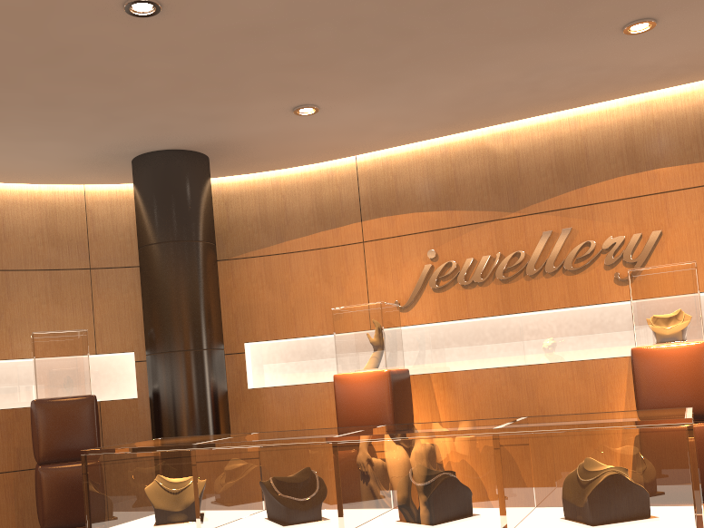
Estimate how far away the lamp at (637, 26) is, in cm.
457.7
